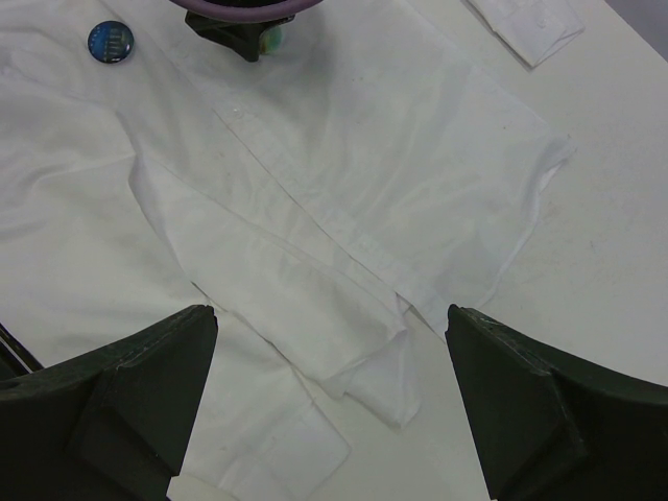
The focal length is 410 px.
Query: So is the point at (95, 181) further from the camera than 20 inches, would you say?
A: Yes
B: No
Result: B
Query: what is distance of the point at (312, 240) to the camera
A: 28 inches
B: 15 inches
Result: B
Query: What's the depth of the point at (111, 311) in this frame?
A: 9 inches
B: 14 inches
Result: B
Query: Find the distance between the point at (112, 152) and the camera.
A: 7 inches
B: 14 inches
Result: B
